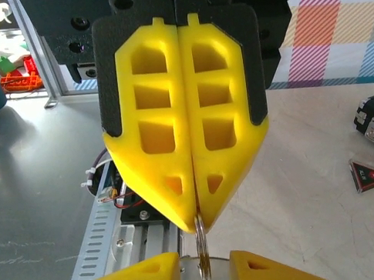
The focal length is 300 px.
Is the camera closer to the dark triangular tag at (364,175) than to the spot at (280,119)? Reply YES or NO.
Answer:
YES.
Need to know if the spot at (32,10) is further from the camera than the spot at (344,63). Reply YES or NO.
Answer:
NO.
What's the depth of the spot at (238,92) in this frame, in inches?
Answer:
3.6
From this vantage point, how far off is the spot at (175,127), in inches?
Answer:
3.5
